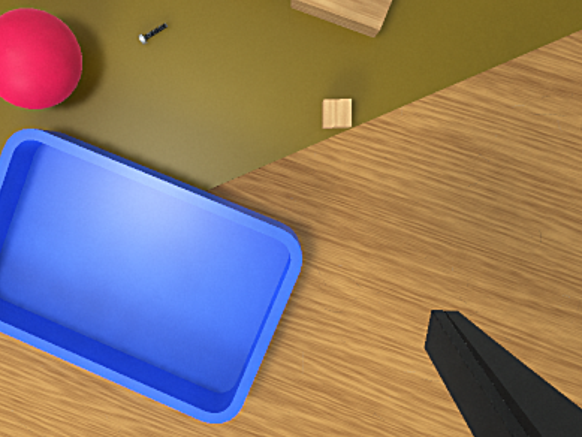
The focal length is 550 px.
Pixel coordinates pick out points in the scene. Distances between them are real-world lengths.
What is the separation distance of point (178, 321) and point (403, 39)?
0.257 m

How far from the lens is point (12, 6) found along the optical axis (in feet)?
1.266

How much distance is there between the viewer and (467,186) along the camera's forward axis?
408 mm

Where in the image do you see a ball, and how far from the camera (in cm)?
[30, 59], 32.8 cm

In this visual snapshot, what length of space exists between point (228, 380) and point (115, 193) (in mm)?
163

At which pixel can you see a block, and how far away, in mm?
(337, 114), 380 mm

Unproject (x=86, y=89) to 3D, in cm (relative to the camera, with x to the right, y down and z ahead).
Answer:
(-15.1, -9.6, 39.3)

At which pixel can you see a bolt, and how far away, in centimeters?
[151,33], 38.5 centimeters

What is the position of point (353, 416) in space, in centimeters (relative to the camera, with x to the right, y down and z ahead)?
(4.6, 14.8, 42.4)

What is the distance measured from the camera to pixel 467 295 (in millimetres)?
416

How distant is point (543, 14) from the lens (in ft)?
1.290

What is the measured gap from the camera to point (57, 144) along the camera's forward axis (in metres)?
0.360

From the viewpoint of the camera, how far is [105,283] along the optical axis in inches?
15.96

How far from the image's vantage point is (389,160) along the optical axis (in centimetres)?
40.5

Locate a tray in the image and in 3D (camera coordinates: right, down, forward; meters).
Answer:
(129, 273), at (-0.121, 0.041, 0.405)

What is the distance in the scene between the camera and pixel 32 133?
0.359 metres
